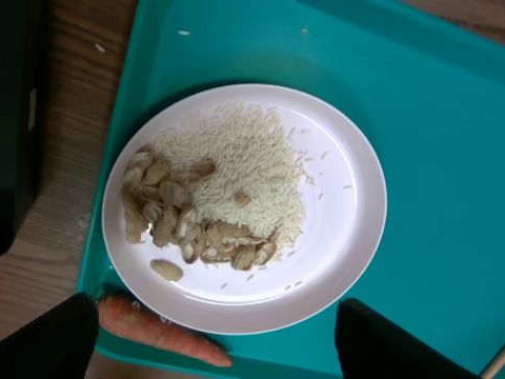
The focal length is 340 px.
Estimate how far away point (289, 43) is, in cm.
20.0
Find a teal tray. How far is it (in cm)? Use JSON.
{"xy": [444, 96], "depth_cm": 21.7}
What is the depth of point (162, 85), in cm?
20.6
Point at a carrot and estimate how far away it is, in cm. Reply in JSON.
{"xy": [128, 320], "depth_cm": 25.8}
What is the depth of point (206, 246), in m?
0.234
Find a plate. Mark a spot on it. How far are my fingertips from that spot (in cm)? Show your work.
Where the fingertips would meet: pixel (214, 311), depth: about 9.5 cm
Plate: pixel (264, 301), depth: about 27.1 cm
Forward = object depth - fingertip depth = 27.1 - 9.5 = 17.6 cm
Right of the fingertips: about 3.8 cm
Down from the fingertips: about 5.4 cm
Distance = sqrt(forward^2 + right^2 + down^2) = sqrt(17.6^2 + 3.8^2 + 5.4^2) = 18.8 cm
